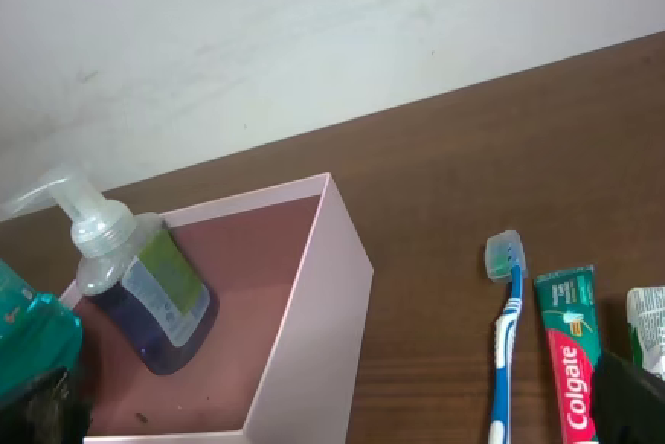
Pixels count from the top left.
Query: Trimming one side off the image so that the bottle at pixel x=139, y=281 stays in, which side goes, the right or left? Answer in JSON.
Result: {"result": "right"}
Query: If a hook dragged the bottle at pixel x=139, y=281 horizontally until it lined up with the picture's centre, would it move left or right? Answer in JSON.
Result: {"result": "right"}
